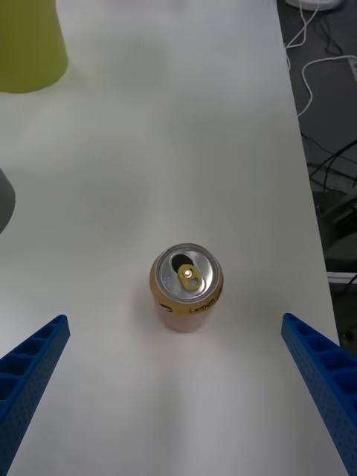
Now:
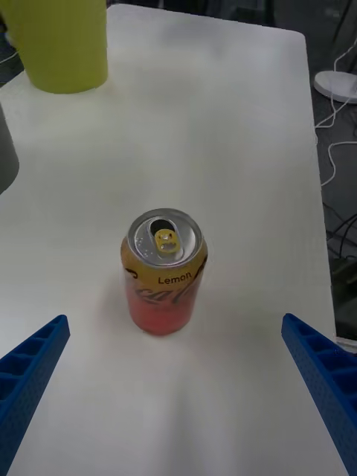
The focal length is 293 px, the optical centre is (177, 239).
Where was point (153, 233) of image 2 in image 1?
[176, 271]
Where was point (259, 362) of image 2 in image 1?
[273, 336]
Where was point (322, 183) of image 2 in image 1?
[300, 112]
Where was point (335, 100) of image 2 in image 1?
[304, 10]
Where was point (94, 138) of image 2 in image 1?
[77, 143]
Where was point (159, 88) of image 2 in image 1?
[126, 66]
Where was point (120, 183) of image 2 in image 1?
[116, 190]
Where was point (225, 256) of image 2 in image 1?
[229, 246]
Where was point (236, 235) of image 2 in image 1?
[235, 223]
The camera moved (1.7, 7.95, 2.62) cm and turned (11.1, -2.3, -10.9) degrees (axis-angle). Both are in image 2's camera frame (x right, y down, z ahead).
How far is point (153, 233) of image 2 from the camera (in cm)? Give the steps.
In image 1: (176, 271)
Lens distortion: small
With the camera's turn undone = (176, 271) rotated by (-11.1, 2.3, 10.9) degrees = (176, 330)
Disparity in y = 330 − 233 = 97 px
Pixels from centre = 330 − 239 = 91 px
Depth = (focal length × move down − pixels from centre × move ahead) / disparity = (293 × 7.95 − 91 × 2.62) / 97 = (2329.35 − 238.42) / 97 = 2090.93 / 97 = 21.6 cm
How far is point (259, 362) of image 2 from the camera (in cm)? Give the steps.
In image 1: (273, 336)
Lens distortion: small
With the camera's turn undone = (273, 336) rotated by (-11.1, 2.3, 10.9) degrees = (268, 426)
Disparity in y = 426 − 362 = 64 px
Pixels from centre = 426 − 239 = 187 px
Depth = (focal length × move down − pixels from centre × move ahead) / disparity = (293 × 7.95 − 187 × 2.62) / 64 = (2329.35 − 489.94) / 64 = 1839.41 / 64 = 28.7 cm
